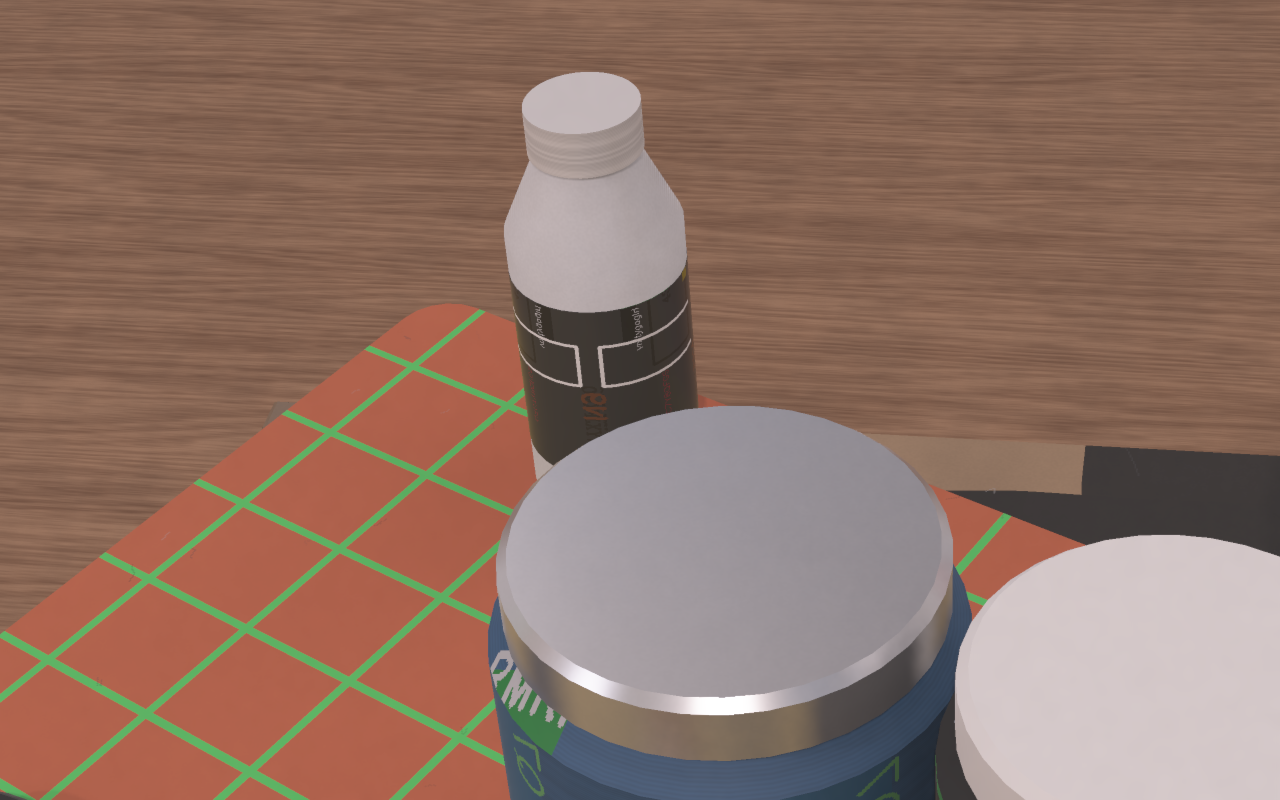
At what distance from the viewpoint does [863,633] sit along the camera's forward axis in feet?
1.297

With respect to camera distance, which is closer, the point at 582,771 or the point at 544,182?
the point at 582,771

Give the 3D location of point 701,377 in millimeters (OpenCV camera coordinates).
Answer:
(52, -19, 1955)

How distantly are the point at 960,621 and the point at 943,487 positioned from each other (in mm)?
220

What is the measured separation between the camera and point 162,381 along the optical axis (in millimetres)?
2007

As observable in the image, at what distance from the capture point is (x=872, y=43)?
93.35 inches

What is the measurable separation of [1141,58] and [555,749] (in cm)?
201.0

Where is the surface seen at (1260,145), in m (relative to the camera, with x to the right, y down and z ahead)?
(0.577, -0.237, 2.169)

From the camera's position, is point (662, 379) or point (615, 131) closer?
point (615, 131)

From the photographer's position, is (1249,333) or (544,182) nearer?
(544,182)

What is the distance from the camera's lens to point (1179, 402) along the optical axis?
1.882 m

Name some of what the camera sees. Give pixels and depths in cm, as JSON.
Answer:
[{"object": "jar", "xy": [726, 616], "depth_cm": 40.1}]

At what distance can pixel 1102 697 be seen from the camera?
364 mm

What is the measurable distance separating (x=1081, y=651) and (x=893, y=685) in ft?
0.125

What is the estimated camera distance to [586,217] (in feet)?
1.916

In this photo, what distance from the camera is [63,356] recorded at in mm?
2047

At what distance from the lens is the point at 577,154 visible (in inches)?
22.67

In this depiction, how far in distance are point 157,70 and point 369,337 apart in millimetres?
564
